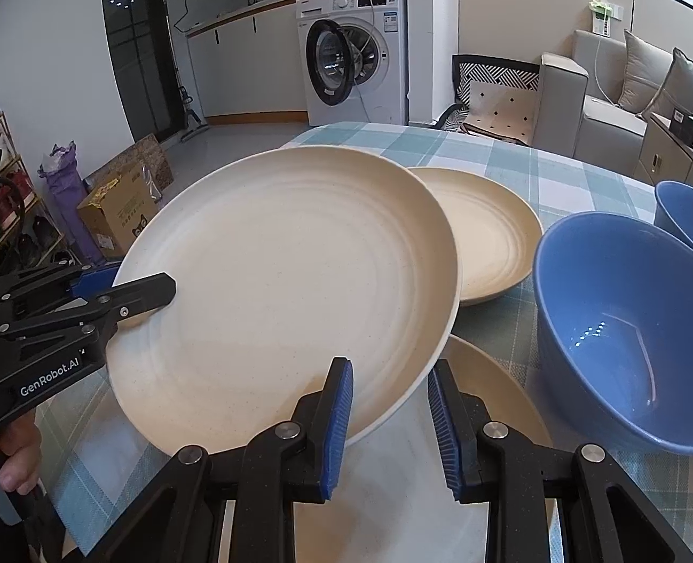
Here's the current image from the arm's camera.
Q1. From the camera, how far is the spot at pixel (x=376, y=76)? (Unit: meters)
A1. 1.414 m, roughly.

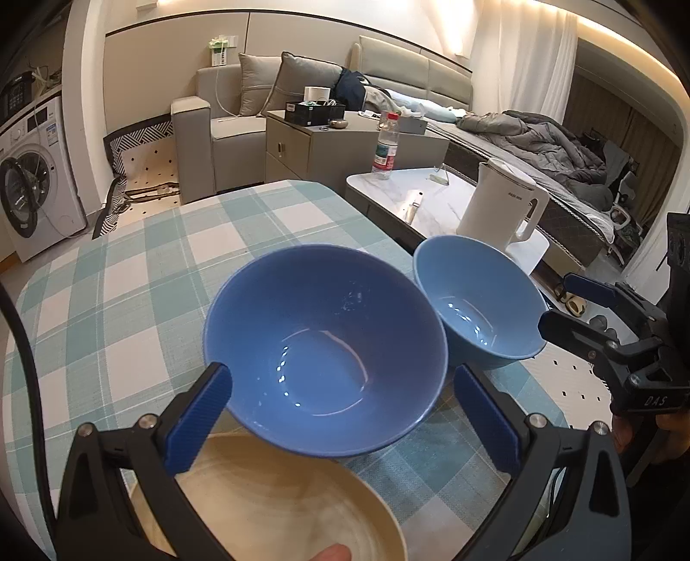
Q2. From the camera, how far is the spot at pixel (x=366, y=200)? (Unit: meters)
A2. 0.707 m, roughly.

